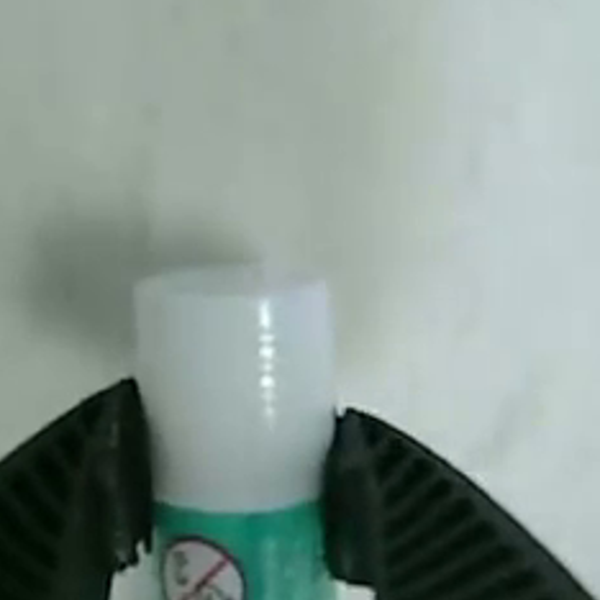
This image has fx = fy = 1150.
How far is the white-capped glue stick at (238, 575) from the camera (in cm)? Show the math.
True span ≈ 1.9 cm
Endpoints: (159, 577), (326, 573)
Apparent span = √((326 − 159)² + (577 − 573)²) = 167 px
Distance from the camera = focal length × true span / apparent span = 1150 × 1.9 / 167 = 13.1 cm
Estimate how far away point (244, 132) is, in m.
0.134
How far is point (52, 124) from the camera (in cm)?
13.3
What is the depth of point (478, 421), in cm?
14.6
